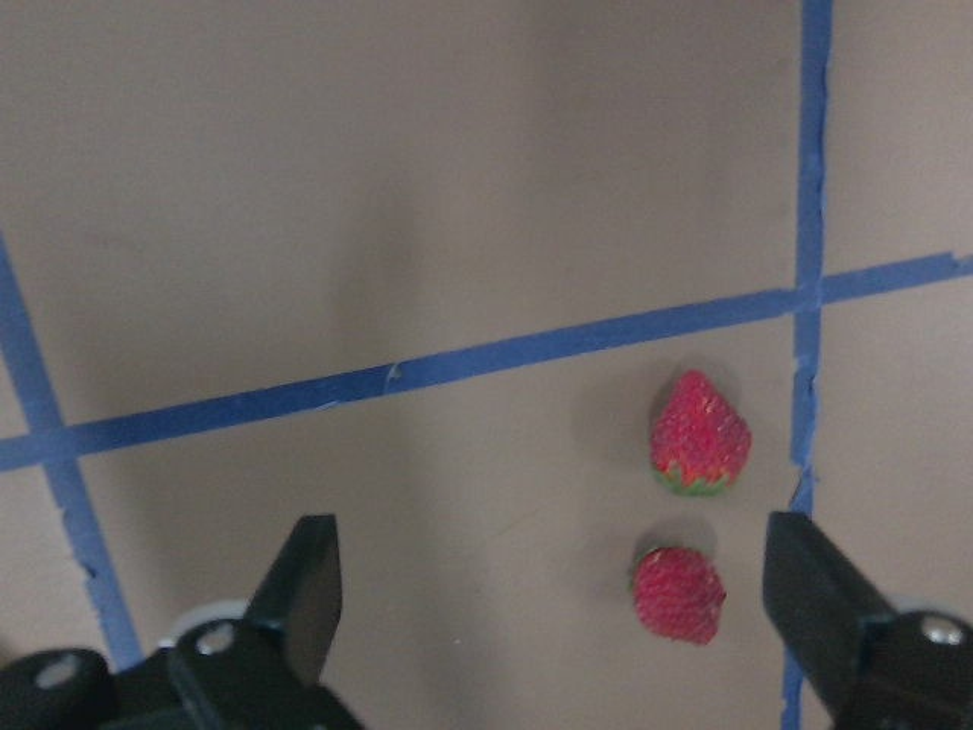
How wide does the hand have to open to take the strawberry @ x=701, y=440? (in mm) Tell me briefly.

roughly 29 mm

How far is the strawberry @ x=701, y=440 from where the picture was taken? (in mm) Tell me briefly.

Looks like 218 mm.

